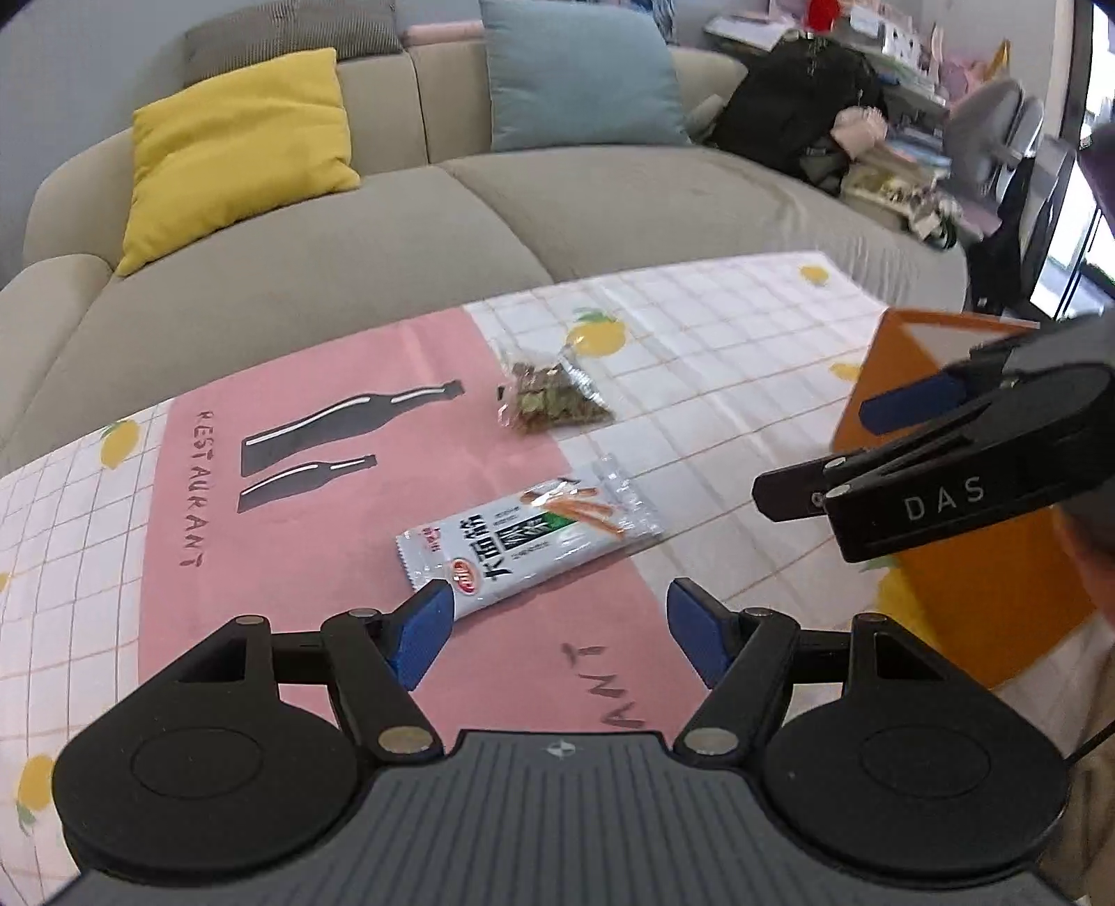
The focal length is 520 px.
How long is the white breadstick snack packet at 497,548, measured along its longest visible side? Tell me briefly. About 13.9cm.
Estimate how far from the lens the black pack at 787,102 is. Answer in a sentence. It's roughly 84.9cm from the lens.
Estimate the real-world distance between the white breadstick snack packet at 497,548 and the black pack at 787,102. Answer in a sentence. That's roughly 114.8cm.
